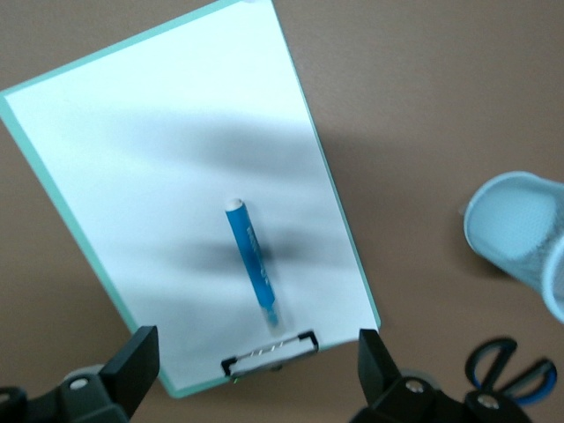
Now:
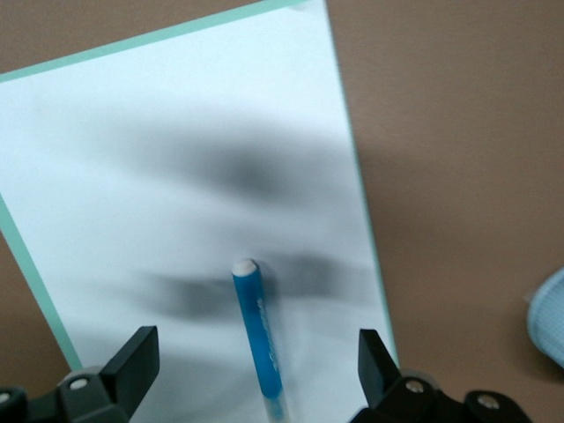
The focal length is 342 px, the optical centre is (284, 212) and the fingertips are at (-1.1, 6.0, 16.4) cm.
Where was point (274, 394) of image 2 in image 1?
[269, 303]
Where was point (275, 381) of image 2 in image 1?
[268, 292]
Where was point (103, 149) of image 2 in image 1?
[120, 140]
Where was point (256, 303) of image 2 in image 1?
[246, 231]
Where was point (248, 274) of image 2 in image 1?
[237, 208]
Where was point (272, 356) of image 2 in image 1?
[263, 273]
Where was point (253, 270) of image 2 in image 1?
[240, 205]
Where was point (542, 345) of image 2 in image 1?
[477, 248]
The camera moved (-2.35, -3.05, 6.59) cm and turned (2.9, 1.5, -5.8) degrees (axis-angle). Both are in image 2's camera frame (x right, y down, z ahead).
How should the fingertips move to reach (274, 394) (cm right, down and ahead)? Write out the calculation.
In image 1: (269, 303)
Lens distortion: small
With the camera's turn undone = (269, 303) rotated by (-2.9, -1.5, 5.8) degrees = (250, 319)
Shift in y = 319 − 394 = -75 px
Pixels from centre = 319 − 212 = 107 px
Depth = (focal length × move down − pixels from centre × move ahead) ÷ shift = (342 × (-3.05) − 107 × 6.59) ÷ (-75) = (-1043.1 − 705.13) ÷ (-75) = -1748.23 ÷ (-75) = 23.3 cm
Right of the camera = (x − centre x) × depth ÷ focal length = (274 − 284) × 23.3 ÷ 342 = -0.7 cm
Down from the camera = (y − centre y) × depth ÷ focal length = (394 − 212) × 23.3 ÷ 342 = 12.4 cm
From the fingertips = (right, down, depth) − fingertips = (-0.7, 12.4, 23.3) − (-1.1, 6.0, 16.4) = (0.4, 6.4, 6.9) cm
Would the fingertips close on that exact spot? no
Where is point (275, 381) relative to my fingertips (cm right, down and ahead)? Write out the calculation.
In image 1: (268, 292)
Lens distortion: small
With the camera's turn undone = (268, 292) rotated by (-2.9, -1.5, 5.8) degrees = (250, 308)
Shift in y = 308 − 381 = -73 px
Pixels from centre = 308 − 212 = 96 px
Depth = (focal length × move down − pixels from centre × move ahead) ÷ shift = (342 × (-3.05) − 96 × 6.59) ÷ (-73) = (-1043.1 − 632.64) ÷ (-73) = -1675.74 ÷ (-73) = 23.0 cm
Right of the camera = (x − centre x) × depth ÷ focal length = (275 − 284) × 23.0 ÷ 342 = -0.6 cm
Down from the camera = (y − centre y) × depth ÷ focal length = (381 − 212) × 23.0 ÷ 342 = 11.4 cm
From the fingertips = (right, down, depth) − fingertips = (-0.6, 11.4, 23.0) − (-1.1, 6.0, 16.4) = (0.5, 5.4, 6.6) cm
Would the fingertips close on that exact spot? no
